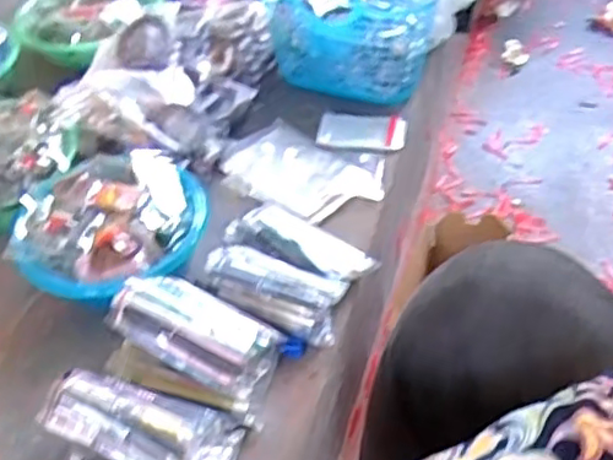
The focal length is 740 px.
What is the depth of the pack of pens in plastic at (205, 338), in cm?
77.9
